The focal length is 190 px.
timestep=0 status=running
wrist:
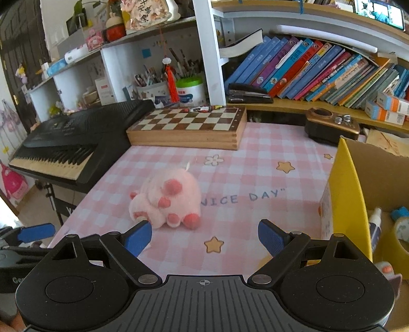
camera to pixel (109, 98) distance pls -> 705 millimeters
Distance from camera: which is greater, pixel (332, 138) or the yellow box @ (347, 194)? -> pixel (332, 138)
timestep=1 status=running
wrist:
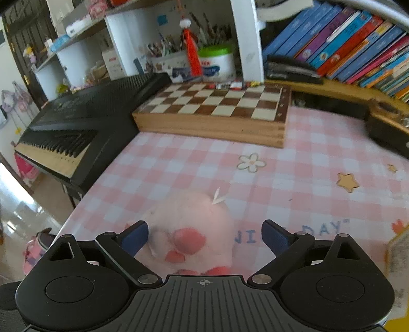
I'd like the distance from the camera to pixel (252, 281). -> 53 millimeters
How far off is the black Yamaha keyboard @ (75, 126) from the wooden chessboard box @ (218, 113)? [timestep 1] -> 417 millimeters
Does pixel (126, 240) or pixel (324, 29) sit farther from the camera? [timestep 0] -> pixel (324, 29)
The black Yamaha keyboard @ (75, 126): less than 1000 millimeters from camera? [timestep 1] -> yes
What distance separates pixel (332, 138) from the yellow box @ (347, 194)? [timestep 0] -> 272 millimeters
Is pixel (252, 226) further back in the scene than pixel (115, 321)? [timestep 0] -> yes
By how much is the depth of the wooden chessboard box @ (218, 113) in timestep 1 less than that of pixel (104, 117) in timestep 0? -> 287 millimeters
